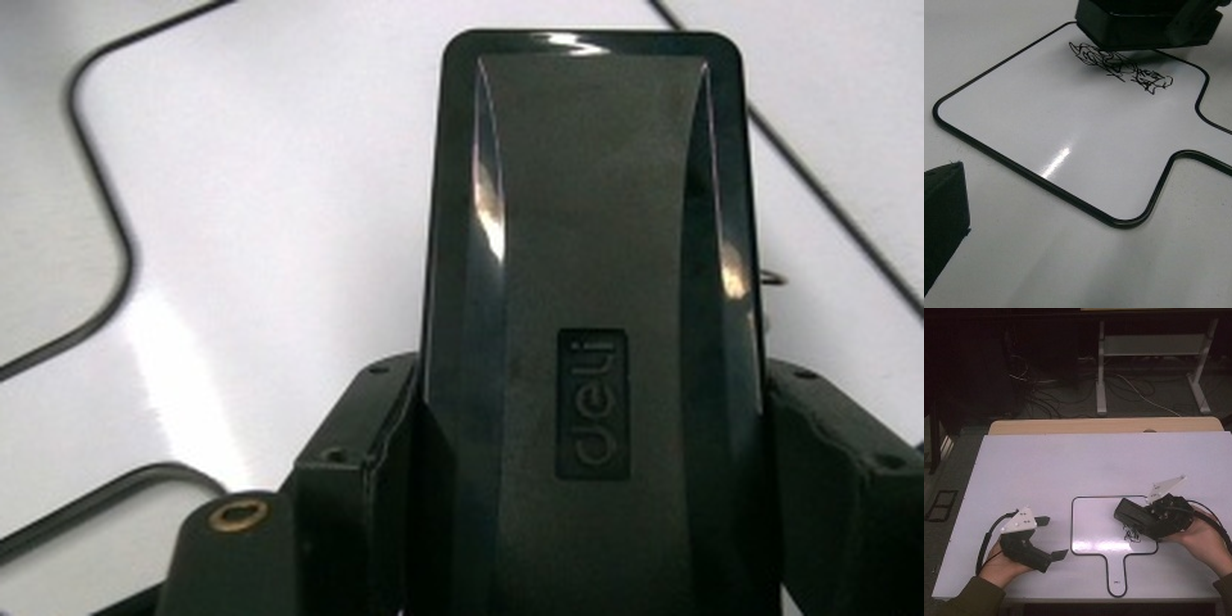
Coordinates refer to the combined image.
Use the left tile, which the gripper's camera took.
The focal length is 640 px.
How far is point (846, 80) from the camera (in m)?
0.179
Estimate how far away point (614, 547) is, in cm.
7.1
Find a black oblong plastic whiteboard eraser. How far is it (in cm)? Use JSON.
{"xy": [582, 354], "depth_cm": 7.7}
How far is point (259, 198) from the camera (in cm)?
16.5
